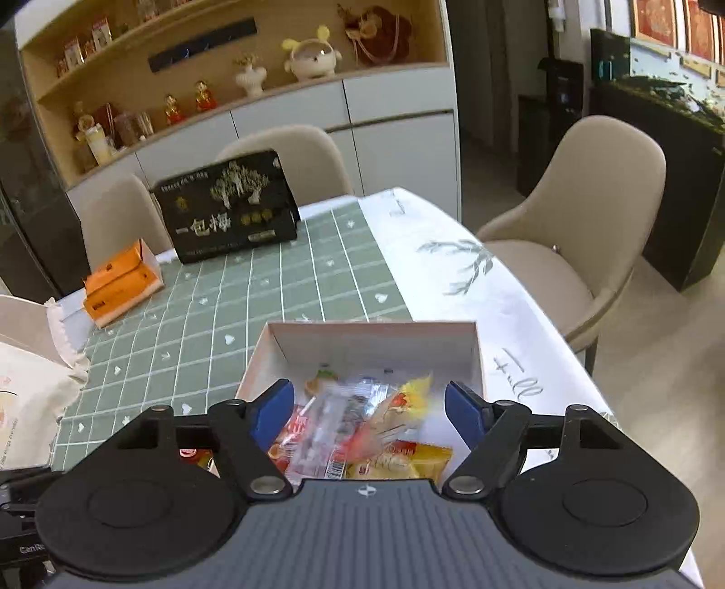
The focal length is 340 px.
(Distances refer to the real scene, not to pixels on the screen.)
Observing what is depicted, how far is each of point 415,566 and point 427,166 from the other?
55.11 inches

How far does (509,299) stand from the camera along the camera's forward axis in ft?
1.218

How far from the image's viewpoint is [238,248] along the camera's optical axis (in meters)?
0.539

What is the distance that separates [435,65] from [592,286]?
0.959 m

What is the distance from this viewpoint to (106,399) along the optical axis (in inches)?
13.76

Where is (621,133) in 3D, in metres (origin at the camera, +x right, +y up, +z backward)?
(0.632, 0.426, -0.579)

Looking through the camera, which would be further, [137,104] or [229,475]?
[137,104]

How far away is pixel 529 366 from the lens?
30.7cm

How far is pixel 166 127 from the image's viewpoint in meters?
1.118

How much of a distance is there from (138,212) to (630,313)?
86.33 inches

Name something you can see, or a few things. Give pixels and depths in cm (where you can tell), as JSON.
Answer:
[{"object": "pink box", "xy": [375, 344], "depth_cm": 31.0}, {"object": "cream cloth bag", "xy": [27, 399]}, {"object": "orange carton", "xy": [120, 282], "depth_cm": 45.7}, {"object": "white runner", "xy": [476, 281], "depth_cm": 40.4}, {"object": "black snack bag", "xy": [226, 209], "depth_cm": 50.4}]

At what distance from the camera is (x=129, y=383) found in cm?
36.7

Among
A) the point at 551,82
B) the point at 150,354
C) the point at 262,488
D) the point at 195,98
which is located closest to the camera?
the point at 262,488

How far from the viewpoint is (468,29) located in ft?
6.700

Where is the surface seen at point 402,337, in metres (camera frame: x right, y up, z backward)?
(0.031, -0.029, -0.302)

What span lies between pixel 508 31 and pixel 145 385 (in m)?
3.139

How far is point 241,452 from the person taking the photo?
0.065 meters

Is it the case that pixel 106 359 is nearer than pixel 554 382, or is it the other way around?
pixel 554 382
